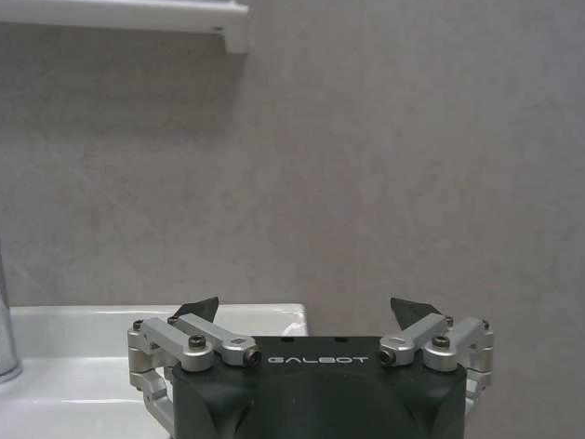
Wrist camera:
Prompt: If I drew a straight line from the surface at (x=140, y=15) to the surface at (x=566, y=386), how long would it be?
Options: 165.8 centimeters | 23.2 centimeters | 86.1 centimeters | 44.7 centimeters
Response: 86.1 centimeters

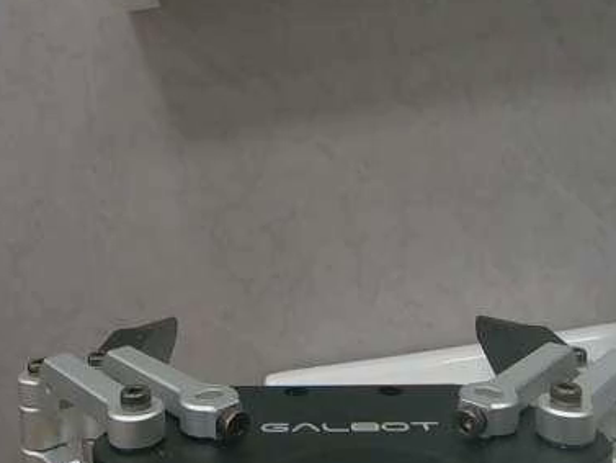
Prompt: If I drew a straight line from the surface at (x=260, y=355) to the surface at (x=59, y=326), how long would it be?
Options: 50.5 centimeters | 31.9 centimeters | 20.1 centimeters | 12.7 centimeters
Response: 20.1 centimeters

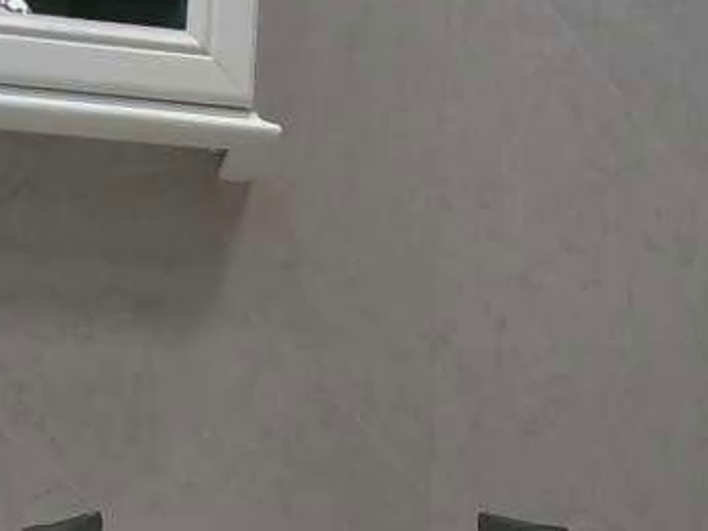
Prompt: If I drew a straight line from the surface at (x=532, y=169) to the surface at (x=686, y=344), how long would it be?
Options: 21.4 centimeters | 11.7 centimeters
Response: 21.4 centimeters

